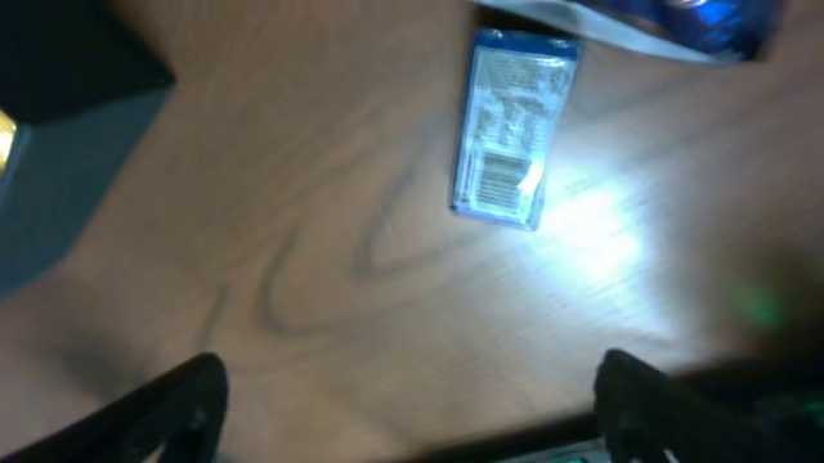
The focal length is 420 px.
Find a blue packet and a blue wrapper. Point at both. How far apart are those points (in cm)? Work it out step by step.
Blue packet: at (510, 129), depth ≈ 16.0 cm
Blue wrapper: at (697, 19), depth ≈ 12.8 cm
Difference in the image plane ≈ 5.6 cm
Depth difference = 16.0 - 12.8 = 3.2 cm
Total distance = √(difference in the image plane² + depth difference²) = √(5.6² + 3.2²) = 6.4 cm
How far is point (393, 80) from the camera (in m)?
0.19
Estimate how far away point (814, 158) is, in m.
0.16
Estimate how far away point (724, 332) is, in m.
0.21
